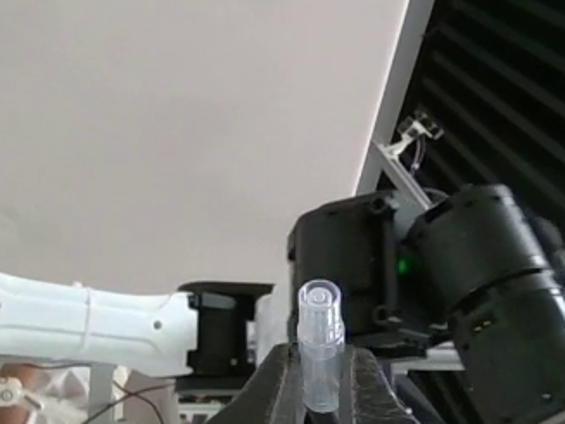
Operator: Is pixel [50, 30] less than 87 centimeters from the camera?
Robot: yes
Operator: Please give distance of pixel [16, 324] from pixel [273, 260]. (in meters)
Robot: 0.436 meters
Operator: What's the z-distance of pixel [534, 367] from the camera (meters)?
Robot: 0.261 meters
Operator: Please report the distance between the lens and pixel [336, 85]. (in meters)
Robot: 0.753 meters
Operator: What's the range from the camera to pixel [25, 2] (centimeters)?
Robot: 65.4 centimeters
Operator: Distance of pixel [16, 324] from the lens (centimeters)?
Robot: 45.2 centimeters
